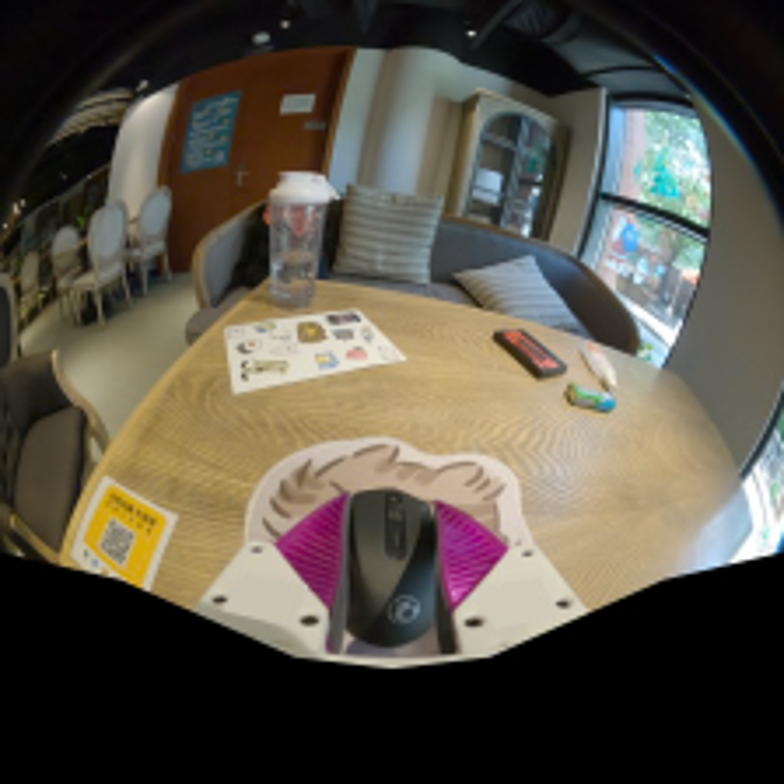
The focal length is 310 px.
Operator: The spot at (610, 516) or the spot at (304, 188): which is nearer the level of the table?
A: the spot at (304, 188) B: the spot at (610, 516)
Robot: B
